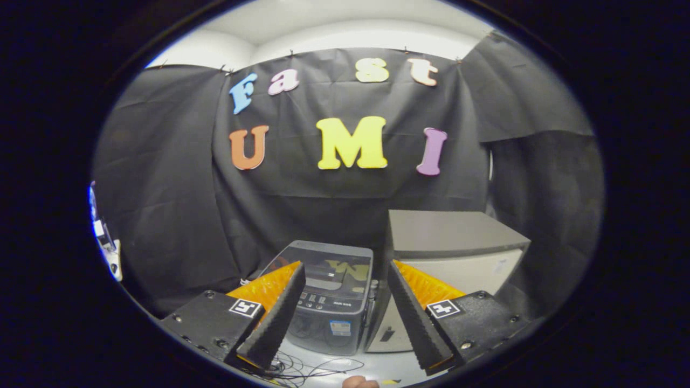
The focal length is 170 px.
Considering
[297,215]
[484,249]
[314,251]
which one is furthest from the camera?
[297,215]

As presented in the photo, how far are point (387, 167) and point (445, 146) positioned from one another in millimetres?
369

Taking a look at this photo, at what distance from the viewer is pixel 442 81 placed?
2.379 feet

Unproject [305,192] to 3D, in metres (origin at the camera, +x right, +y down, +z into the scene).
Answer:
(-0.249, -0.024, 0.960)

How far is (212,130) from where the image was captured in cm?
85.1

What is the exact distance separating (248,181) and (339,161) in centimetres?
62.8

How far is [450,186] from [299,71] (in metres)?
1.25

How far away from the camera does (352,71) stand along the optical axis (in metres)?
0.79

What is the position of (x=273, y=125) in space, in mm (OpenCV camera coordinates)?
(-473, -500, 915)

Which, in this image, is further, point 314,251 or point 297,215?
point 297,215

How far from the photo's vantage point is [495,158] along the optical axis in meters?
0.66

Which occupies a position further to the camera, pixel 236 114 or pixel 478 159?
pixel 236 114

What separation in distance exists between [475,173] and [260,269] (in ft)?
5.51

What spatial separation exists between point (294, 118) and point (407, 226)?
0.90 m

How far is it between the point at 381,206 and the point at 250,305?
2.932 ft

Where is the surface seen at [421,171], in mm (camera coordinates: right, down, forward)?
(383, -151, 864)

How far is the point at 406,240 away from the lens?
0.35 m

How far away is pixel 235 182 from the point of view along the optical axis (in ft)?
3.21

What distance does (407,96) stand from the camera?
0.79 meters

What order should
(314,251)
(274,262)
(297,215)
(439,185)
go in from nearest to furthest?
(274,262), (314,251), (439,185), (297,215)

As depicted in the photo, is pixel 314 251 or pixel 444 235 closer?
pixel 444 235

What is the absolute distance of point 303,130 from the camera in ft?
2.91

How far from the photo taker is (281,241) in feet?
3.47
